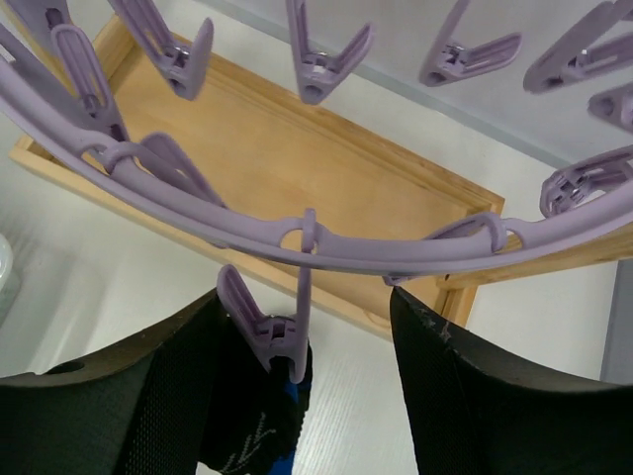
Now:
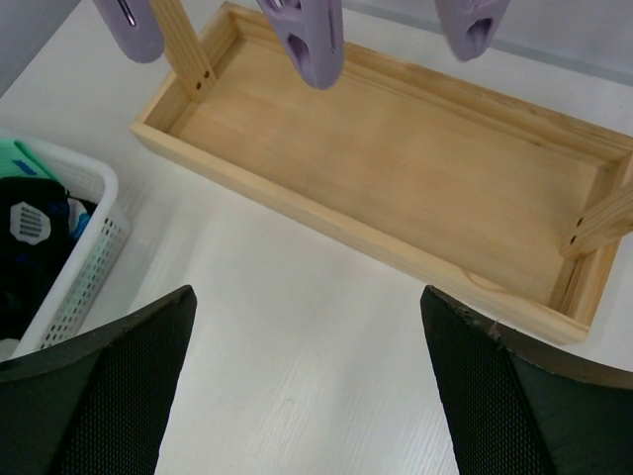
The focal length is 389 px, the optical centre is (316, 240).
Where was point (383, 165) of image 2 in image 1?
[292, 202]
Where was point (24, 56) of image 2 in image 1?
out of view
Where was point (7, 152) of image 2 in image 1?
out of view
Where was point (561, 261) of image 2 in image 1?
[437, 291]
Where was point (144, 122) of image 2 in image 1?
[28, 149]
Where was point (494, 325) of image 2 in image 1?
on the gripper
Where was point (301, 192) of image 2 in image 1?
hidden
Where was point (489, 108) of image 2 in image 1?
[386, 156]
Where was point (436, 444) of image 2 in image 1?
[340, 454]
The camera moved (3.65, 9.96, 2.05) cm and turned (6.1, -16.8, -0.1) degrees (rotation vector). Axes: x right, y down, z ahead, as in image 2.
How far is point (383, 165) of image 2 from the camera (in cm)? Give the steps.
Same point in image 1: (292, 202)
Lens distortion: small
Without the rotation = (292, 202) rotated by (-6.1, 16.8, 0.1) degrees = (408, 243)
Shift in y = 243 − 165 = 78 px
Pixels from centre = 243 − 240 = 3 px
Depth = (focal length × move down − pixels from centre × move ahead) ÷ shift = (389 × 9.96 − 3 × 2.05) ÷ 78 = (3874.44 − 6.15) ÷ 78 = 3868.29 ÷ 78 = 49.6 cm
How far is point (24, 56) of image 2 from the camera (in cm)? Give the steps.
Same point in image 1: out of view, so can't triangulate
Depth by eye ≈ 67.6 cm
